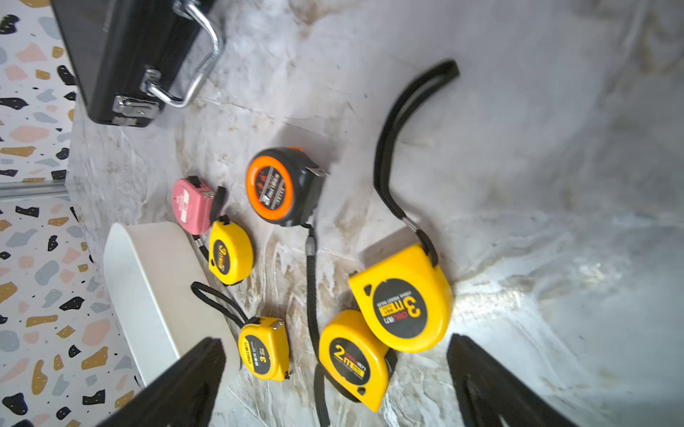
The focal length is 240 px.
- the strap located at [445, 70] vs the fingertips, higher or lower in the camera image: Higher.
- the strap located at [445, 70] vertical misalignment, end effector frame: 9 centimeters up.
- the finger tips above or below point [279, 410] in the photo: Above.
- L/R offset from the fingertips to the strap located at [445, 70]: 6 centimeters right.
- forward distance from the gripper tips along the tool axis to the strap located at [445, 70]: 9 centimeters.
